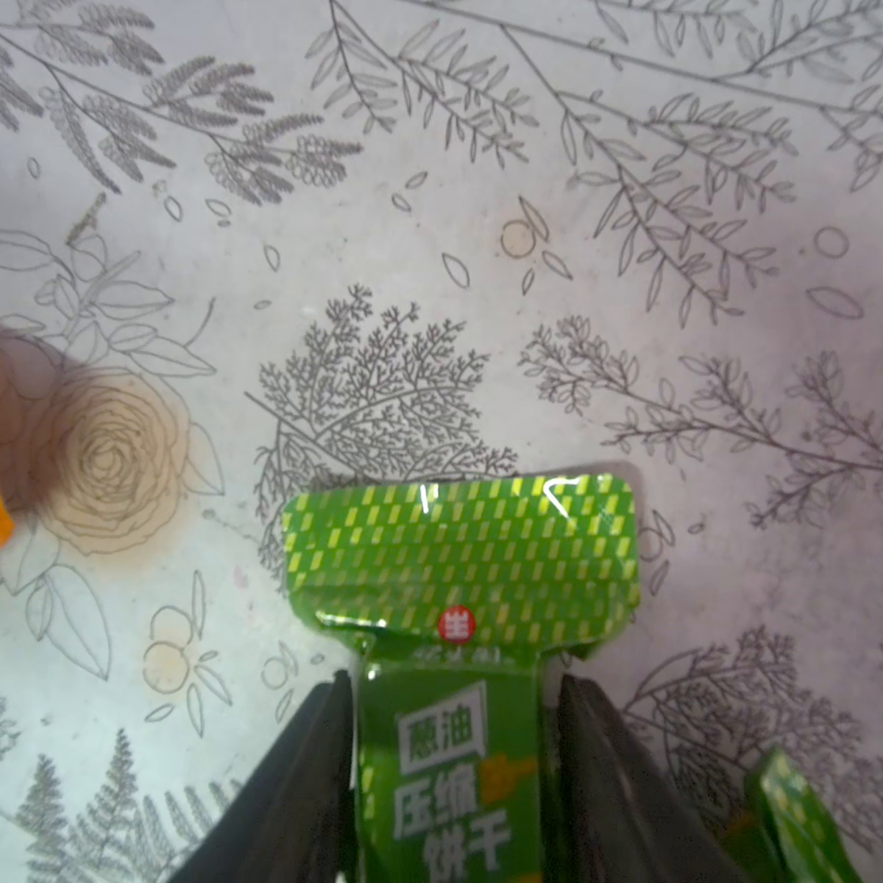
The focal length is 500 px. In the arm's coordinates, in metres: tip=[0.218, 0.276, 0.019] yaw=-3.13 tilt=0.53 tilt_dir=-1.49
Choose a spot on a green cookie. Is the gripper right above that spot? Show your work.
Green cookie: at (461, 550)
Going straight down, the gripper lands at: (452, 716)
Error right in the image ≈ 0.001 m
Error up in the image ≈ 0.030 m
Image right, in the arm's axes = (cos(yaw), sin(yaw)) = (cos(-3.13), sin(-3.13)) = (-1.000, -0.012)
Image up, in the arm's axes = (-sin(yaw), cos(yaw)) = (0.012, -1.000)
Move = error right × image right + error up × image up = 0.001 × (-1.000, -0.012) + 0.030 × (0.012, -1.000) = (-0.001, -0.030) m
Target = tip + move = (0.218, 0.276) + (-0.001, -0.030) = (0.217, 0.246) m
Length of the move = √((-0.001)² + (-0.030)²) = 0.030 m
Lined up (within 0.02 m)? 0.030 ≥ 0.02, so no
